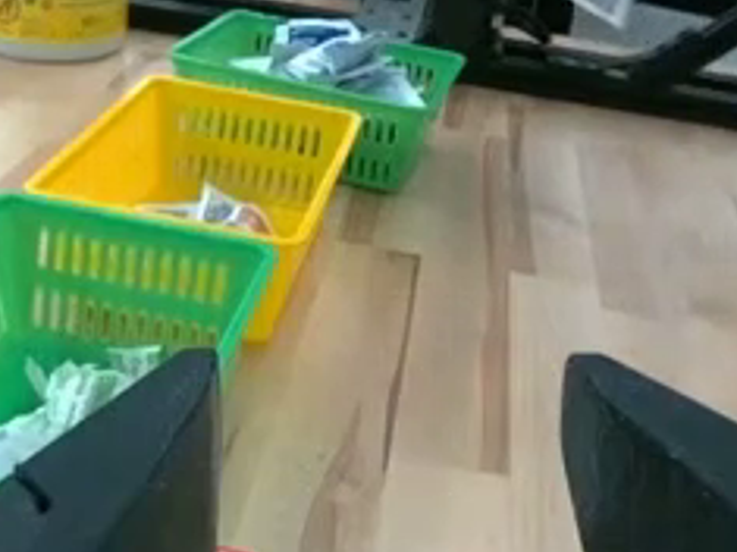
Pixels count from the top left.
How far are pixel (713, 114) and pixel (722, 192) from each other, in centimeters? Approx. 14.3 cm
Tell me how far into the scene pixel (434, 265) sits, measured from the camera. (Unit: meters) Approx. 0.531 m
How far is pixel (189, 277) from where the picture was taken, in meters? Approx. 0.394 m
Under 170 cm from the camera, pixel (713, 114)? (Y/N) Y
